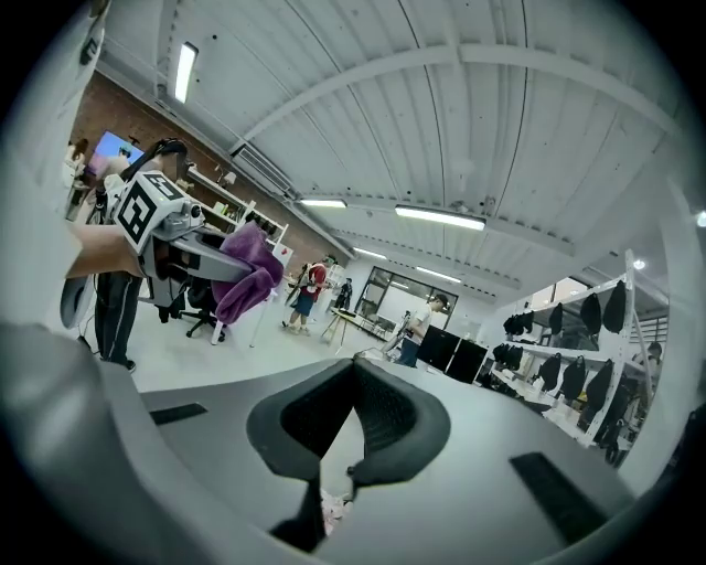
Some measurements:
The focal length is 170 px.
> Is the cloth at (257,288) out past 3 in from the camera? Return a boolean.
True
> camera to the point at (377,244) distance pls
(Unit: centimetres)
485.2 cm or so.
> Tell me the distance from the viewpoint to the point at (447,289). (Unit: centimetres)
It's about 478.2 cm away.
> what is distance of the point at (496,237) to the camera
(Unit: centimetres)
Roughly 215.8 cm from the viewpoint.
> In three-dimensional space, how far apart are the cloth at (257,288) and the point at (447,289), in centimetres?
About 549.8 cm apart.
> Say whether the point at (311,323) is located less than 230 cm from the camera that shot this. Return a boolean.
False
